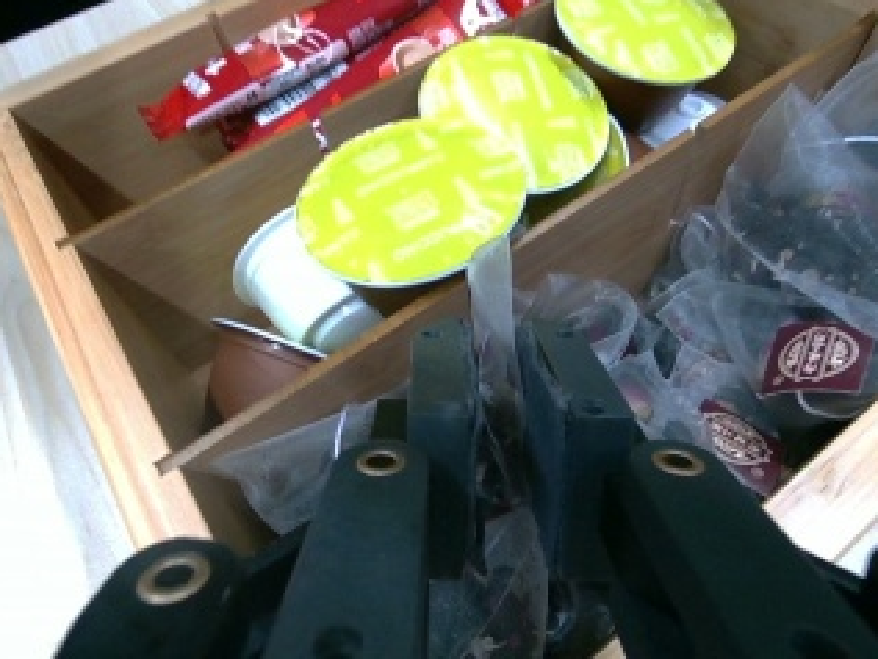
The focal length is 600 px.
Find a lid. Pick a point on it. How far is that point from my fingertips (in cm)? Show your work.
Where the fingertips would meet: at (487, 361), depth: about 11.2 cm
Lid: at (502, 84), depth: about 16.6 cm
Ahead = object depth - fingertip depth = 16.6 - 11.2 = 5.4 cm
Right of the fingertips: about 0.9 cm
Down from the fingertips: about -7.3 cm
Straight-line distance = sqrt(ahead^2 + right^2 + down^2) = sqrt(5.4^2 + 0.9^2 + (-7.3)^2) = 9.1 cm
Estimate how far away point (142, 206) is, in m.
0.150
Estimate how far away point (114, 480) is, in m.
0.110
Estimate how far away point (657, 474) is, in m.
0.065
